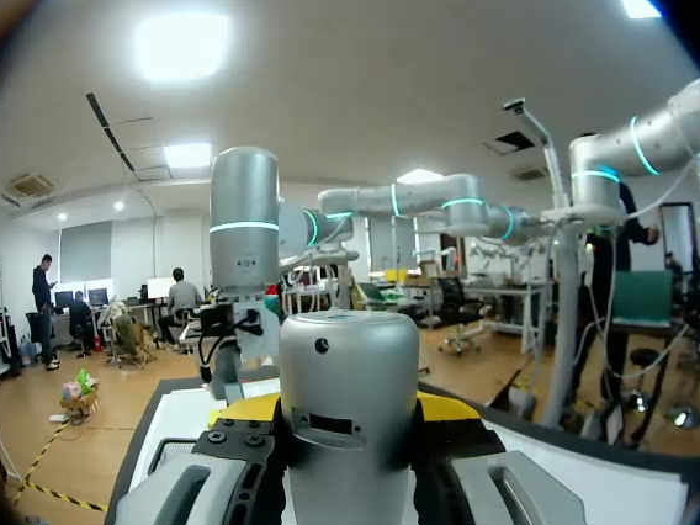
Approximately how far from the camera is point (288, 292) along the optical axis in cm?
482.3

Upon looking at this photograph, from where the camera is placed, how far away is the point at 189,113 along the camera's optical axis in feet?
6.105

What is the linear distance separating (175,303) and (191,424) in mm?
3773

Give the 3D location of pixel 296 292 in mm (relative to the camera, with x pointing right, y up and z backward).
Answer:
(-1027, -571, -4906)

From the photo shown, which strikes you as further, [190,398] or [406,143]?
[406,143]

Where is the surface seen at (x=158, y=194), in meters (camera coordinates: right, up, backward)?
(-3.082, 1.179, -3.287)

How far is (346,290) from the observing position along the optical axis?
2.428 metres

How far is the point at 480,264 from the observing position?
11.735 ft

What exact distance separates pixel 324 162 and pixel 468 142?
1.999 metres

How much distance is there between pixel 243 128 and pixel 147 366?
3197mm

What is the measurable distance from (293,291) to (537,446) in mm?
4827

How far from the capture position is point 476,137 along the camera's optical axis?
2.683 metres

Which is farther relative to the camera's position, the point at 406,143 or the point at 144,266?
the point at 144,266

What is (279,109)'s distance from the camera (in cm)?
216.6

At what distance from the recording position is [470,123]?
2399 mm

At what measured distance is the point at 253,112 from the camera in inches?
84.24

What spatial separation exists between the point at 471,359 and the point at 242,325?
111.39 inches

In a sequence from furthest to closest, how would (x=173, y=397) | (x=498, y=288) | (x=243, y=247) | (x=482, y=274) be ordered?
(x=482, y=274), (x=498, y=288), (x=173, y=397), (x=243, y=247)

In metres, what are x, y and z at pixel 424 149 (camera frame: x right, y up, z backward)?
(0.986, 1.532, -3.183)

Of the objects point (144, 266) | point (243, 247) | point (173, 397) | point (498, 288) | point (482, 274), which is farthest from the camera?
point (144, 266)

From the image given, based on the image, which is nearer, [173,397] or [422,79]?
[173,397]

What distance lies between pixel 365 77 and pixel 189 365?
12.217 ft

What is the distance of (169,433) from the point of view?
1.066 feet
